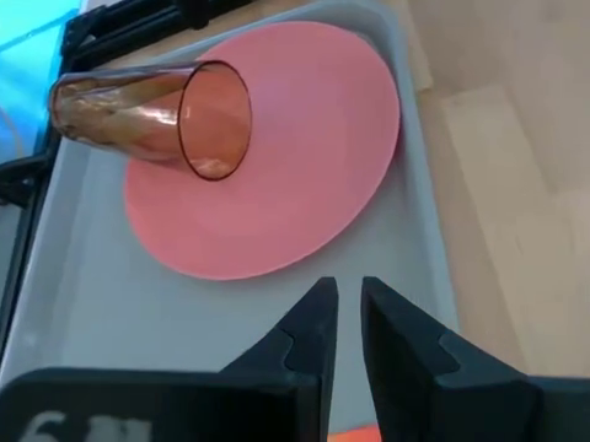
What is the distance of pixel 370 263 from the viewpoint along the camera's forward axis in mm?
276

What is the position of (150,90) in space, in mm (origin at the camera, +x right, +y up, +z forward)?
(-110, 100, 309)

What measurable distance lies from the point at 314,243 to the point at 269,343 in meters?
0.213

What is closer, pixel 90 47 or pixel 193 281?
pixel 193 281

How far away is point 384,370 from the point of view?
0.082 m

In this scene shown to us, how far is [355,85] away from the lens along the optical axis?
0.324 metres

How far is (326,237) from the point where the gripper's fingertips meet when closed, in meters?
0.169

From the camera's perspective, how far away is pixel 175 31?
1.538 feet

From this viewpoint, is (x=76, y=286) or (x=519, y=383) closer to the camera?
(x=519, y=383)

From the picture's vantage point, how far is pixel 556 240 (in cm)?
23.9

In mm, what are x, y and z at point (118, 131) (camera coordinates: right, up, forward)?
(-140, 71, 322)

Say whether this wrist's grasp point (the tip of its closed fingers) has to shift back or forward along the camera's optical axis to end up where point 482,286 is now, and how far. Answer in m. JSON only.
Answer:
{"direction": "forward", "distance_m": 0.135}

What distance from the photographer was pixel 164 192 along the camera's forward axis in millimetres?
356

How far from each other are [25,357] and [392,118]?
34.9 centimetres

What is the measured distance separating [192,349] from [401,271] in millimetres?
163

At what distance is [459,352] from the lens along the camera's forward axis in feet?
0.208

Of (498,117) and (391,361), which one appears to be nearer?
(391,361)

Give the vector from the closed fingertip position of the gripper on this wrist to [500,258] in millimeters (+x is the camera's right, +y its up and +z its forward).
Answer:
(117, -4, 138)

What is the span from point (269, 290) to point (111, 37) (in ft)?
1.274

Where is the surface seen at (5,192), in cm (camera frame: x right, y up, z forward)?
(-30.7, 3.0, 43.1)

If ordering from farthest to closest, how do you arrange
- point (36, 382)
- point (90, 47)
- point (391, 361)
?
point (90, 47), point (391, 361), point (36, 382)

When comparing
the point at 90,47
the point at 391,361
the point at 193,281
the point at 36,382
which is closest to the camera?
the point at 36,382

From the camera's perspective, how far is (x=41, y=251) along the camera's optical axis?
1.203 feet

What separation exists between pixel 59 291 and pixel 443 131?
35.7 centimetres

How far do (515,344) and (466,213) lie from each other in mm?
89

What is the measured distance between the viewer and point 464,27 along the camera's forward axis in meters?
0.331

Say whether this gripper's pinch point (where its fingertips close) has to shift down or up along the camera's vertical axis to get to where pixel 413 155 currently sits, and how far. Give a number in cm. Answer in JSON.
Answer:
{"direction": "up", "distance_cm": 6.6}
